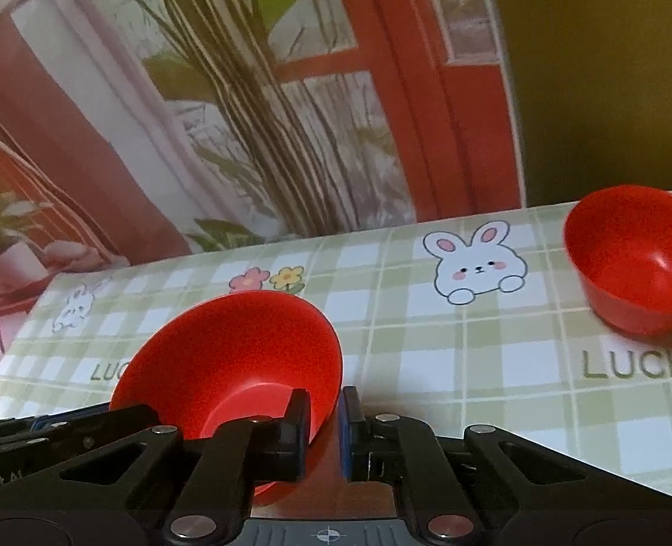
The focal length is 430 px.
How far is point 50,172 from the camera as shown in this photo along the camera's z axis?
0.451 metres

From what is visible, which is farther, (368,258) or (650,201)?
(368,258)

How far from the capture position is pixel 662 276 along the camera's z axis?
253 mm

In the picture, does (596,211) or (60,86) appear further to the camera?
(60,86)

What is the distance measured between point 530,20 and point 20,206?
657mm

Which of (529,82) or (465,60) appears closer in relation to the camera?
(465,60)

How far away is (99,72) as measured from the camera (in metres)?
0.354

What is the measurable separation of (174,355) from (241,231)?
337mm

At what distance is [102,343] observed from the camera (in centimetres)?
42.2

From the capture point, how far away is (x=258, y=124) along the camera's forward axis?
1.306 ft

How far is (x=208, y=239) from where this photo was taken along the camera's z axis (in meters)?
0.534

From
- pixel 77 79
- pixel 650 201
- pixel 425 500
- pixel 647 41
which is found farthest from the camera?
pixel 77 79

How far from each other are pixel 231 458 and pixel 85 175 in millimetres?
502

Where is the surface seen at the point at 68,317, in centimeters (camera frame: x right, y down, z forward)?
(-34.4, 5.4, 48.7)

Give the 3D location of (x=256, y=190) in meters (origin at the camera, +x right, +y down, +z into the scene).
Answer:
(-0.086, -0.090, 0.465)

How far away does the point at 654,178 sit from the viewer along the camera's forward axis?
379 millimetres

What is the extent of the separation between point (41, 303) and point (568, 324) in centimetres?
66.1

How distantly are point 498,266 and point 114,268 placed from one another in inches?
20.66

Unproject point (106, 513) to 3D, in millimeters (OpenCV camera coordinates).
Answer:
(-34, 35, 51)

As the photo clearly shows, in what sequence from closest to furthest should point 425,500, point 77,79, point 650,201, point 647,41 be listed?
1. point 425,500
2. point 650,201
3. point 647,41
4. point 77,79

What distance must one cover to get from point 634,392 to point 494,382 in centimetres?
9.1

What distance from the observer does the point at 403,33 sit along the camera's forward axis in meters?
0.311

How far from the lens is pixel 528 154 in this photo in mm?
436
